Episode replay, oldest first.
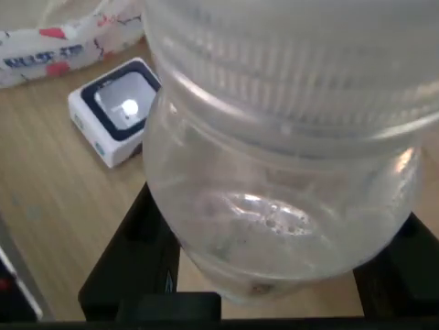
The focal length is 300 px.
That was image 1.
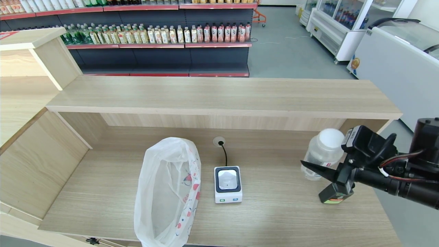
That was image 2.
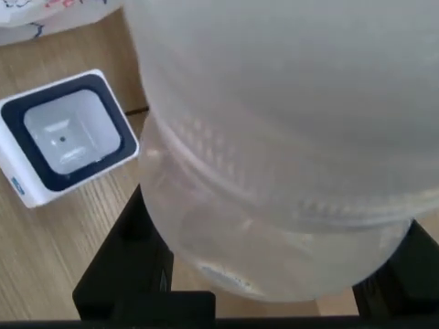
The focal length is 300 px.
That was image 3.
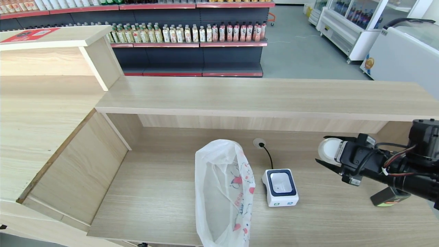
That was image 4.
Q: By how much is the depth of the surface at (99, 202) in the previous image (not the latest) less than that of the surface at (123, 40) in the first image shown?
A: 97 millimetres
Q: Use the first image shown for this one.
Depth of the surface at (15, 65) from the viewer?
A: about 371 millimetres
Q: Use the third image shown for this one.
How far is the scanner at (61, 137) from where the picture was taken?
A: about 264 millimetres
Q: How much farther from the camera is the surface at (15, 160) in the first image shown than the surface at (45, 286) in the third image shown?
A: 79 millimetres
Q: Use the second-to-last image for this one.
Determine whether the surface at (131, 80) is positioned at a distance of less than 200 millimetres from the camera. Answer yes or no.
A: no
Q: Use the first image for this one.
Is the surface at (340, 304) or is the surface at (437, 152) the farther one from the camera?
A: the surface at (340, 304)
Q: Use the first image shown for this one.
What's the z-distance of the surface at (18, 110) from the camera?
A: about 398 millimetres
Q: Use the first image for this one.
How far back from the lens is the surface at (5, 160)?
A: about 372 millimetres
